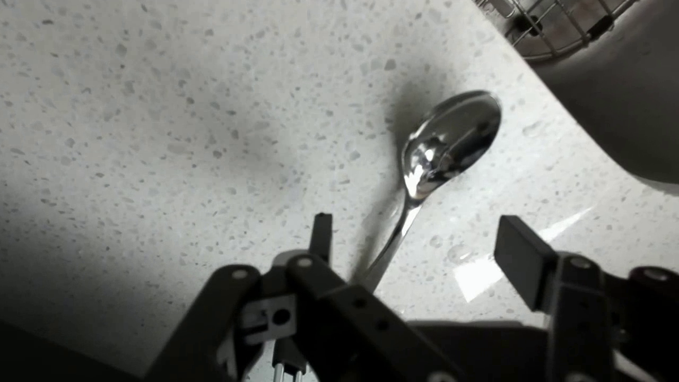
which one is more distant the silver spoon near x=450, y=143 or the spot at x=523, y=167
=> The spot at x=523, y=167
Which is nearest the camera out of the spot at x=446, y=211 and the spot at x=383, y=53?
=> The spot at x=383, y=53
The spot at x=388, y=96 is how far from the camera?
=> 15.8 centimeters
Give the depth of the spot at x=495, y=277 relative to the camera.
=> 21.0 centimeters
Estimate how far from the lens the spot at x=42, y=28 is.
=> 13.7 centimeters
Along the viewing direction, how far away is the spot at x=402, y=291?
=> 21.1 centimeters
